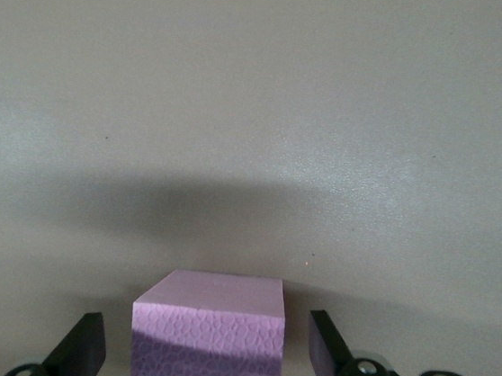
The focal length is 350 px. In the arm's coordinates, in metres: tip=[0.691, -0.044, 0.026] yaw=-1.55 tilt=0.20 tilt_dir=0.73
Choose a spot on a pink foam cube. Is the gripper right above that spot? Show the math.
Pink foam cube: at (209, 336)
Where the gripper would land: (207, 316)
Gap right in the picture: about 0.006 m
Gap up in the picture: about 0.001 m
Picture right, in the arm's axes = (cos(yaw), sin(yaw)) = (cos(-1.55), sin(-1.55)) = (0.021, -1.000)
Picture up, in the arm's axes = (-sin(yaw), cos(yaw)) = (1.000, 0.021)
Move = gap right * picture right + gap up * picture up = 0.006 * (0.021, -1.000) + 0.001 * (1.000, 0.021) = (0.001, -0.006) m
Goal = tip + move = (0.691, -0.044) + (0.001, -0.006) = (0.692, -0.050) m
Length of the move = sqrt(0.001^2 + (-0.006)^2) = 0.006 m
Lined up (within 0.02 m)? 0.006 < 0.02, so yes
